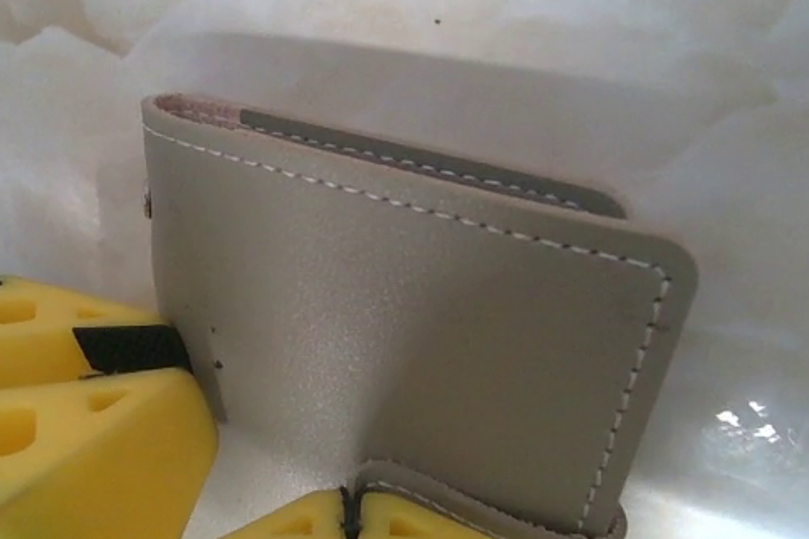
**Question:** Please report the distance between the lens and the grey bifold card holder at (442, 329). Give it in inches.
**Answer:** 3.2 inches.

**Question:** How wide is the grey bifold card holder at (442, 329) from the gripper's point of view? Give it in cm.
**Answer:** 5.0 centimeters wide.

